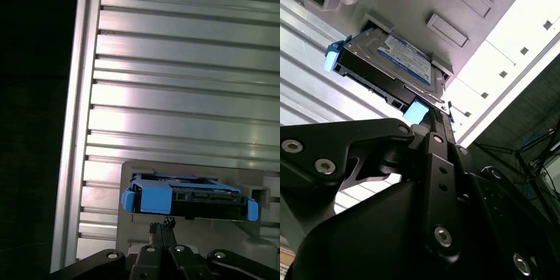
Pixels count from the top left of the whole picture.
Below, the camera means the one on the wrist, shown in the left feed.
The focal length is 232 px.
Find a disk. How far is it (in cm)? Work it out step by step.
Location: (193, 198)
Edge pixels: (123, 192), (258, 203)
Span in the image = sqrt((258 - 123)**2 + (203 - 192)**2) = 135 px
Real span ~ 11.5 cm
Distance from the camera = focal length * real span / span in the image = 232 * 11.5 / 135 = 19.8 cm
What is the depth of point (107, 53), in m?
0.363
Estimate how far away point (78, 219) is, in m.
0.355
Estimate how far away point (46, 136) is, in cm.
116.6
